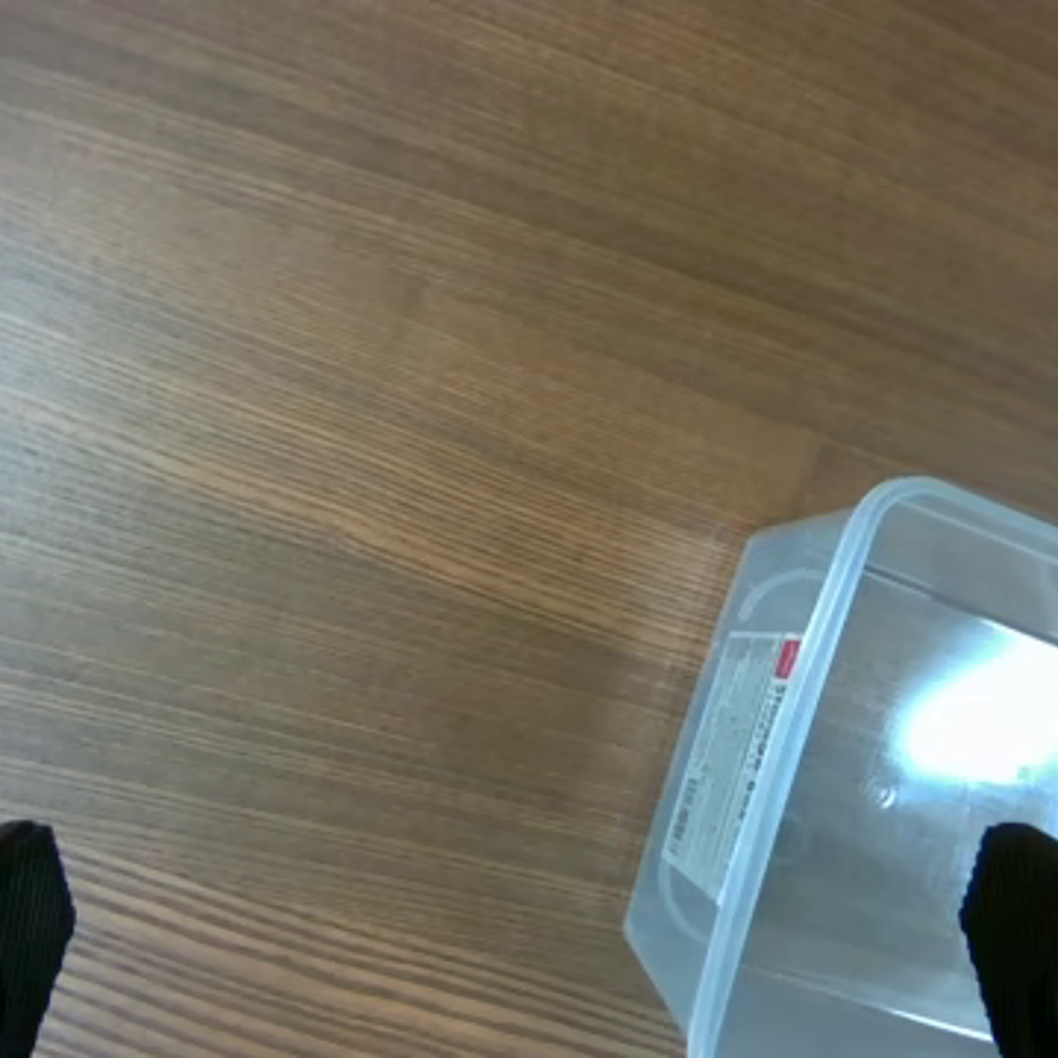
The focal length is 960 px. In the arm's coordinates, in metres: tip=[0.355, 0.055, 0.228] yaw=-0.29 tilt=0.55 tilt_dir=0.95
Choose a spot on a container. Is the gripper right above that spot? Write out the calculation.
Container: at (971, 677)
Spot straight below the gripper: (385, 668)
Error right in the picture ≈ 0.232 m
Error up in the picture ≈ -0.006 m
Picture right, in the arm's axes = (cos(yaw), sin(yaw)) = (cos(-0.29), sin(-0.29)) = (0.958, -0.286)
Picture up, in the arm's axes = (-sin(yaw), cos(yaw)) = (0.286, 0.958)
Move = error right × picture right + error up × picture up = 0.232 × (0.958, -0.286) + (-0.006) × (0.286, 0.958) = (0.221, -0.072) m
New position = tip + move = (0.355, 0.055) + (0.221, -0.072) = (0.576, -0.017) m
Distance to move = √(0.221² + (-0.072)²) = 0.232 m
Lined up (within 0.02 m)? 0.232 ≥ 0.02, so no
